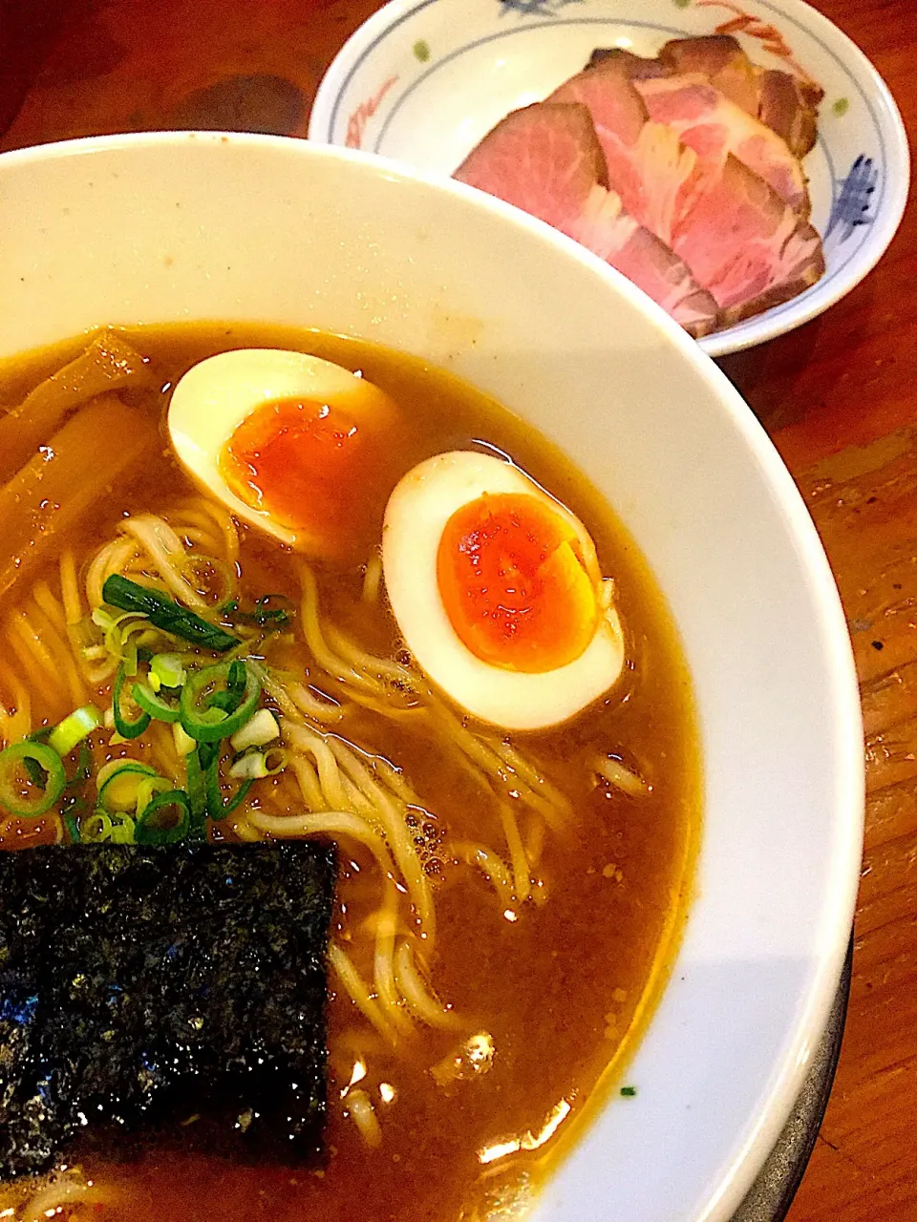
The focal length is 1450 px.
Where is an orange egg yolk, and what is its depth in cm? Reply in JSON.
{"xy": [516, 583], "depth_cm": 25.9}
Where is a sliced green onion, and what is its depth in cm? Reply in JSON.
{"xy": [165, 614], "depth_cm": 25.1}
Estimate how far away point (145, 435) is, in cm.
27.4
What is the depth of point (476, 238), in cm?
24.9
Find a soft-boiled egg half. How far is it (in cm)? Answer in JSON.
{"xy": [498, 593], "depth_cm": 25.9}
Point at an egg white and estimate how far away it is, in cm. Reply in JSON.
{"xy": [431, 615], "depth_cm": 26.2}
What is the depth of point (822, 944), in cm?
20.7
